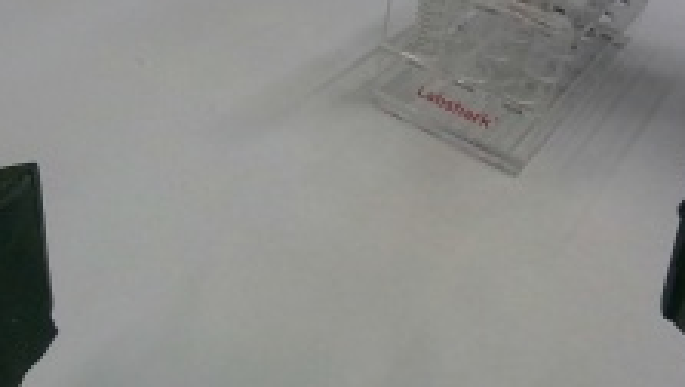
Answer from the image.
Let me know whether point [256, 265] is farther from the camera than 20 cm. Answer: yep
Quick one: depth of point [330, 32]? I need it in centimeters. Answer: 37.5 cm
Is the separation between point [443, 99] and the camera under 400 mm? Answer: yep
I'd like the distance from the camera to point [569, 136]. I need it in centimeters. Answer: 33.0 cm
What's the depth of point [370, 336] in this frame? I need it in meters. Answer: 0.230 m
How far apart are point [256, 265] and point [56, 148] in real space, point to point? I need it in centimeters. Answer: 10.7 cm
